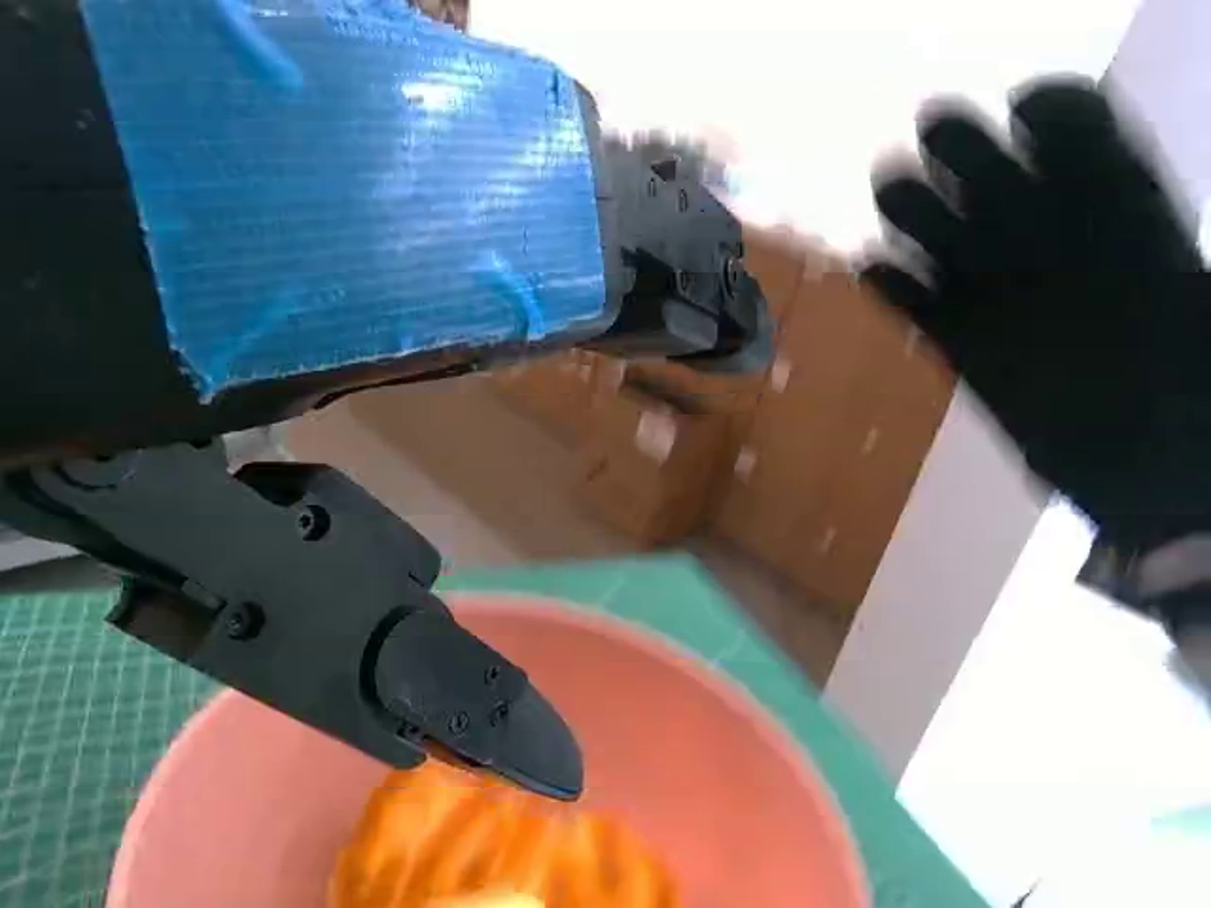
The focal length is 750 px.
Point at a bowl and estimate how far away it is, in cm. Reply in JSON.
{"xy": [757, 759], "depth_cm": 25.8}
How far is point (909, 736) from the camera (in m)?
0.880
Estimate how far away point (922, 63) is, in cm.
156.3
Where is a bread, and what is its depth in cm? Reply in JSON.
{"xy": [483, 854], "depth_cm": 22.3}
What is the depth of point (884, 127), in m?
1.636
